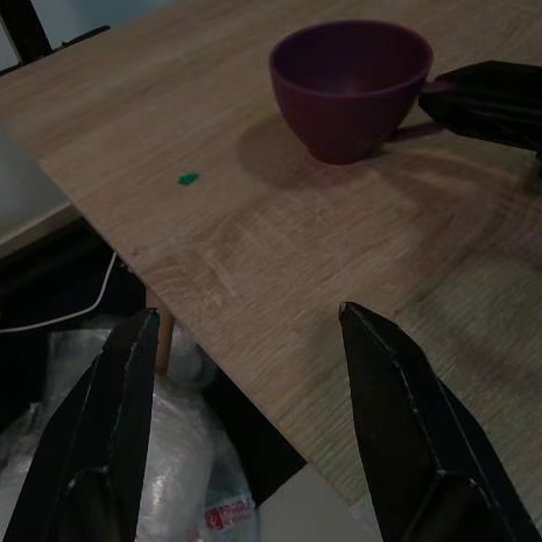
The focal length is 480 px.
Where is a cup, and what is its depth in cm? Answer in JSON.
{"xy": [350, 83], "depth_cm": 34.2}
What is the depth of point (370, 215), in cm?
29.1
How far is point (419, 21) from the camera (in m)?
0.451
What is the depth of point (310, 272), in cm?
26.9
